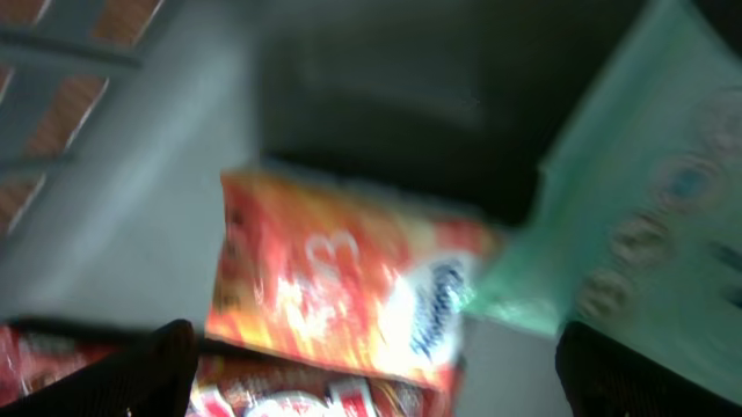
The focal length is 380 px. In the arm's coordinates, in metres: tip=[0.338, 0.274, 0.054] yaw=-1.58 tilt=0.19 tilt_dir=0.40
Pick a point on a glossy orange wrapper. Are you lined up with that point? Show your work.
Glossy orange wrapper: pixel (349, 270)
Going straight down, the gripper lands at: (371, 330)
Error right in the image: about -0.006 m
Error up in the image: about 0.017 m
Image right, in the arm's axes = (cos(yaw), sin(yaw)) = (cos(-1.58), sin(-1.58)) = (-0.009, -1.000)
Image up, in the arm's axes = (-sin(yaw), cos(yaw)) = (1.000, -0.009)
Move = error right * image right + error up * image up = -0.006 * (-0.009, -1.000) + 0.017 * (1.000, -0.009) = (0.017, 0.006) m
Goal = tip + move = (0.338, 0.274) + (0.017, 0.006) = (0.355, 0.280) m
Length of the move = sqrt(0.017^2 + 0.006^2) = 0.018 m
Lined up (within 0.02 m)? 0.018 < 0.02, so yes
